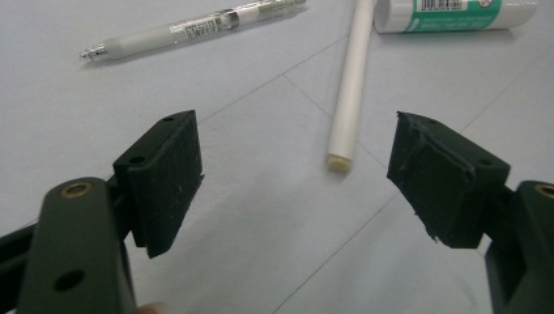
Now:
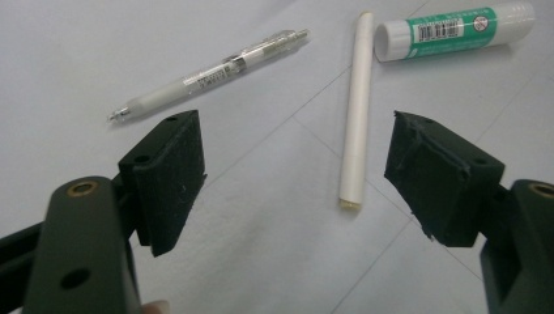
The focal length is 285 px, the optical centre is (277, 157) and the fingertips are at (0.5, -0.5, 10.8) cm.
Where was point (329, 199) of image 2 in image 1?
[317, 158]
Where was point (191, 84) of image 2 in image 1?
[178, 33]
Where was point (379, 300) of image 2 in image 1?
[366, 269]
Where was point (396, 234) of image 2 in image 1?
[388, 200]
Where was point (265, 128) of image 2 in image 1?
[253, 83]
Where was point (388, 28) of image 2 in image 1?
[391, 0]
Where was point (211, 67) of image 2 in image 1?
[201, 17]
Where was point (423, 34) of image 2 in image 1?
[426, 3]
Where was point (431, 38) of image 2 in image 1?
[434, 9]
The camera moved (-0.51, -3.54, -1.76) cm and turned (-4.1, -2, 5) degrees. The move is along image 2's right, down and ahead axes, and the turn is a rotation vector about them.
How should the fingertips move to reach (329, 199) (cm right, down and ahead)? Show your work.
Match in image 1: (317, 158)
Lens distortion: small
Corrected for the turn = (317, 158) rotated by (4.1, 2, -5) degrees = (326, 134)
Disparity in y = 134 − 199 = -65 px
Pixels from centre = 134 − 157 = -23 px
Depth = (focal length × move down − pixels from centre × move ahead) / disparity = (285 × (-3.54) − (-23) × (-1.76)) / (-65) = (-1008.9 − 40.48) / (-65) = -1049.38 / (-65) = 16.1 cm
Right of the camera = (x − centre x) × depth / focal length = (329 − 277) × 16.1 / 285 = 2.9 cm
Down from the camera = (y − centre y) × depth / focal length = (199 − 157) × 16.1 / 285 = 2.4 cm
Offset = (right, down, depth) − fingertips = (2.9, 2.4, 16.1) − (0.5, -0.5, 10.8) = (2.4, 2.9, 5.3) cm
If I closed now, would that point be between the fingertips? no
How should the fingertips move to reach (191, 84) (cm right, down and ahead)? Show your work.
Match in image 1: (178, 33)
Lens distortion: small
Corrected for the turn = (178, 33) rotated by (4.1, 2, -5) degrees = (174, 19)
Disparity in y = 19 − 84 = -65 px
Pixels from centre = 19 − 157 = -138 px
Depth = (focal length × move down − pixels from centre × move ahead) / disparity = (285 × (-3.54) − (-138) × (-1.76)) / (-65) = (-1008.9 − 242.88) / (-65) = -1251.78 / (-65) = 19.3 cm
Right of the camera = (x − centre x) × depth / focal length = (191 − 277) × 19.3 / 285 = -5.8 cm
Down from the camera = (y − centre y) × depth / focal length = (84 − 157) × 19.3 / 285 = -4.9 cm
Offset = (right, down, depth) − fingertips = (-5.8, -4.9, 19.3) − (0.5, -0.5, 10.8) = (-6.3, -4.4, 8.5) cm
If I closed now, would that point be between the fingertips? no
